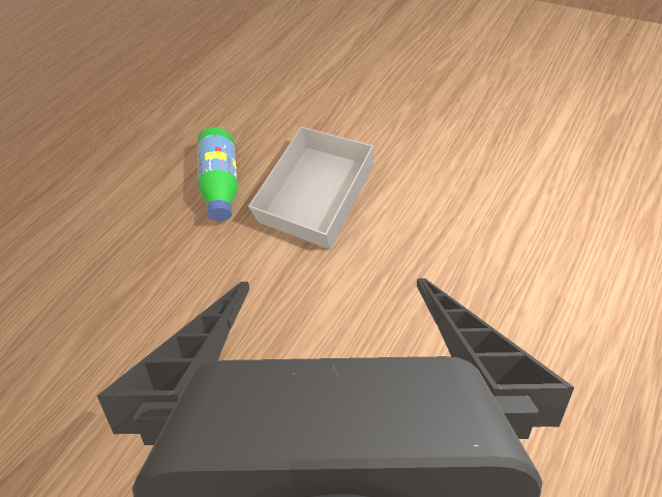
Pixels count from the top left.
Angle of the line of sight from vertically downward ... 27 deg
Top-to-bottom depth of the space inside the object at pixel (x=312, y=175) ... 1.5 inches
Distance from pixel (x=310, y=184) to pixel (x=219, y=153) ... 5.1 inches
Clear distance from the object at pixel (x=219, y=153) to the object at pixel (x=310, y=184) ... 1.2 inches
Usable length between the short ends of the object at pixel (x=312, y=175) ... 5.5 inches
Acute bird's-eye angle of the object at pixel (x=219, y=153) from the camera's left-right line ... 78 deg
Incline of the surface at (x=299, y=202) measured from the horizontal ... 0 deg
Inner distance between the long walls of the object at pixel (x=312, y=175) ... 4.2 inches
